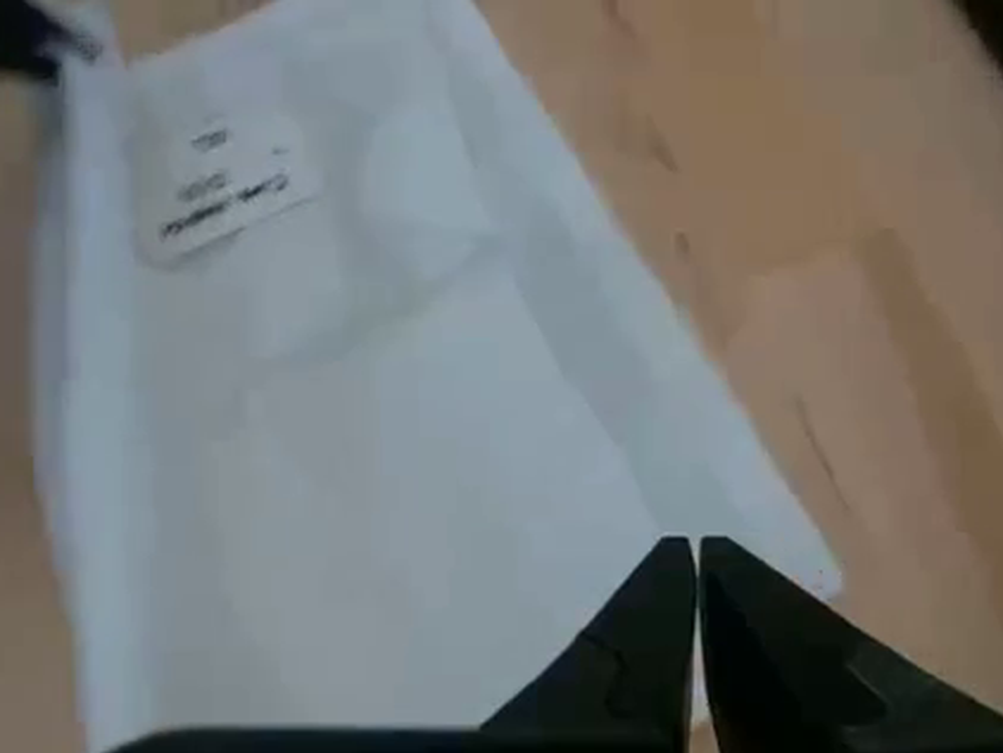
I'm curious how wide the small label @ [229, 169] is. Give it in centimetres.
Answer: 5.0 centimetres
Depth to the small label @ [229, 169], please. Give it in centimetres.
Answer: 22.1 centimetres
